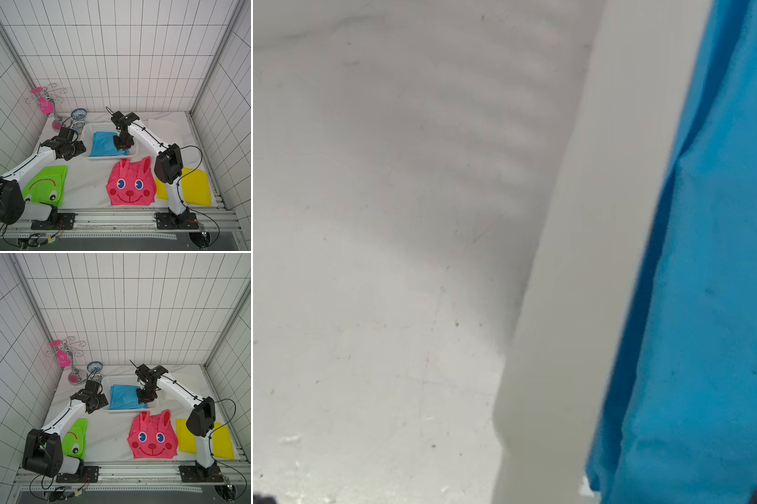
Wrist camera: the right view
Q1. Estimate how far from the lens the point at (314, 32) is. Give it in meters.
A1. approx. 0.17 m

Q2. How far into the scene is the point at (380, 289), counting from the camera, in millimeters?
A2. approx. 189 mm

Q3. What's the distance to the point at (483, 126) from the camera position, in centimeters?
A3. approx. 19 cm

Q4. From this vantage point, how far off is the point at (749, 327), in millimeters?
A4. approx. 199 mm

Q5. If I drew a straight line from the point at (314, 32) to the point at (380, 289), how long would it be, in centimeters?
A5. approx. 7 cm

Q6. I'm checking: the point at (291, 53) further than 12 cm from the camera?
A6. yes

